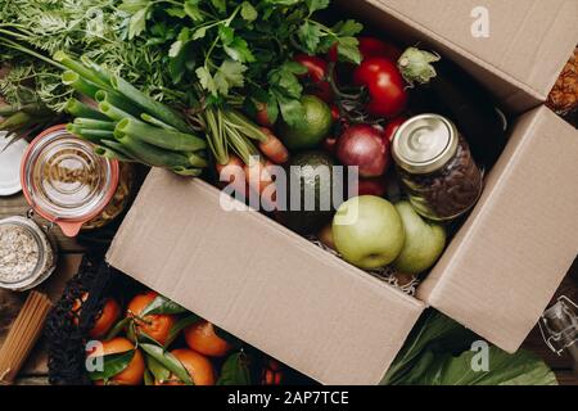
the avocado distance to camera	40 inches
distance from camera to the small glass bottle at pixel 436,167	38 inches
distance from camera to the glass jar at pixel 67,179	42 inches
Euclidean the avocado at pixel 314,184–the small glass bottle at pixel 436,167	5 inches
depth at the green onion at pixel 161,136	36 inches
the green apple at pixel 367,231 distance to camera	39 inches
the green leafy vegetable at pixel 459,360 z-depth	43 inches
